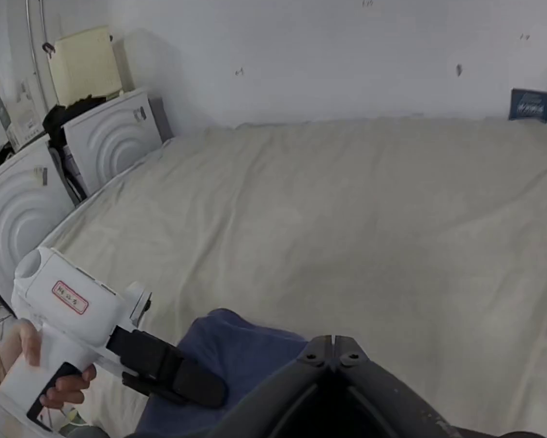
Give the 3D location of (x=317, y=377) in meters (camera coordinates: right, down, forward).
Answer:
(0.012, 0.049, 0.076)

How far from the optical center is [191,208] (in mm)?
650

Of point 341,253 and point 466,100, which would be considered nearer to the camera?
point 341,253

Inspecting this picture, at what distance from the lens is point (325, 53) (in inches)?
39.24

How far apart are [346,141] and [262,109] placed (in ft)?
2.163

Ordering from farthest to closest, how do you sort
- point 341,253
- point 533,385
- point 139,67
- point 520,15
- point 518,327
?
point 139,67 > point 520,15 > point 341,253 > point 518,327 > point 533,385

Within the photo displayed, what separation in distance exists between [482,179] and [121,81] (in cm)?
210.6

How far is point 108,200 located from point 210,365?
0.866m

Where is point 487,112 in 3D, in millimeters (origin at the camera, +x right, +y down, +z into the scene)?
(814, -436, 795)

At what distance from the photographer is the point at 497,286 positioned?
0.843 ft

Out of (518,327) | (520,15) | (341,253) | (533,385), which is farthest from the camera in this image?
(520,15)

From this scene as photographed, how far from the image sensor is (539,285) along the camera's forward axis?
0.225 m

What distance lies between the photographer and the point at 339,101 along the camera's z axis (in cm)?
109.0

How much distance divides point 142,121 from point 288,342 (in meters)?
1.556

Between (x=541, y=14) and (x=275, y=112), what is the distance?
1.245 m

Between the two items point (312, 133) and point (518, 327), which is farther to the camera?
point (312, 133)

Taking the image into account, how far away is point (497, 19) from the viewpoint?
57.6 cm

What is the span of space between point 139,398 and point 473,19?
134.4 cm

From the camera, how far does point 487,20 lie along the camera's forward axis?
604mm

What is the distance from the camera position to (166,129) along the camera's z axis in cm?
168.4

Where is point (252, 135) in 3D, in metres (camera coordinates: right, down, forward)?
(-0.088, -0.320, 1.047)

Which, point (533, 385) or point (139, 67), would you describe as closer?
point (533, 385)

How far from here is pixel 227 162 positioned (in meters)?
0.848
